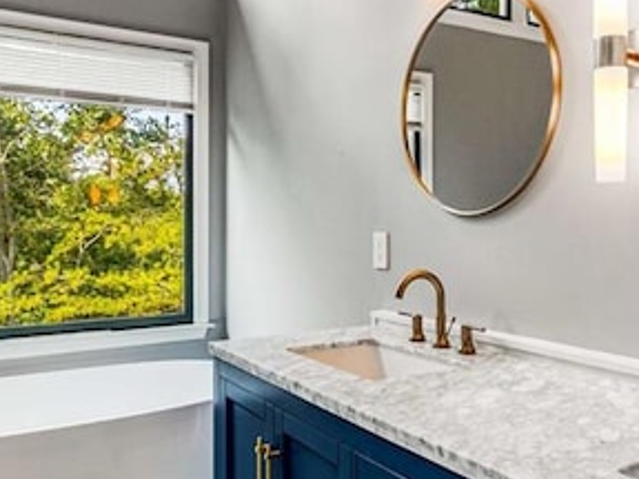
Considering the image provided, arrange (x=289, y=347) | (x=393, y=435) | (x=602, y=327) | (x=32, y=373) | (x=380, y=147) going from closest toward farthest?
(x=393, y=435), (x=602, y=327), (x=289, y=347), (x=380, y=147), (x=32, y=373)

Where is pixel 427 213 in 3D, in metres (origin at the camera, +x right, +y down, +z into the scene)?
(0.34, -0.08, 2.16)

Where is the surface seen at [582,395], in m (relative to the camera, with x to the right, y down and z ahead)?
(0.54, 0.32, 1.40)

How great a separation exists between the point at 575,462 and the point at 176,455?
1828mm

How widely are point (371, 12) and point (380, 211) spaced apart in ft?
2.25

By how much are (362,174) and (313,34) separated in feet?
2.20

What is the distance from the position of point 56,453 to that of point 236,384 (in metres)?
0.86

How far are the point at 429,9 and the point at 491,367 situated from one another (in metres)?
1.11

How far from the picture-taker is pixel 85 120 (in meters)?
3.42

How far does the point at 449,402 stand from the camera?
1.37 meters

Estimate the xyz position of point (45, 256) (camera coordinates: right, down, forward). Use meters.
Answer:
(-1.23, 0.07, 3.37)

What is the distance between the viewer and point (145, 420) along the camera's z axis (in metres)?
2.47

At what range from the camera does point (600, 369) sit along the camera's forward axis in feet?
5.10

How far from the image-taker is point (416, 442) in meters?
1.16

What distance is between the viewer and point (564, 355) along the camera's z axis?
5.40 feet

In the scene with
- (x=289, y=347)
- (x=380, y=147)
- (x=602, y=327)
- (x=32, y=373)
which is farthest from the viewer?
(x=32, y=373)

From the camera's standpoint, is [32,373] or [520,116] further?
[32,373]

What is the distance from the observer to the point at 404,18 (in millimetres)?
2231

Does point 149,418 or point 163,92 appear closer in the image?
point 149,418

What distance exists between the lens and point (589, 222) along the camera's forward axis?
5.23 feet

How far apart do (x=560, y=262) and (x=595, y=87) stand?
1.50 ft

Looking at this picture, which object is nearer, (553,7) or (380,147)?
(553,7)

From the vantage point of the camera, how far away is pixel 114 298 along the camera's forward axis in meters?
3.52
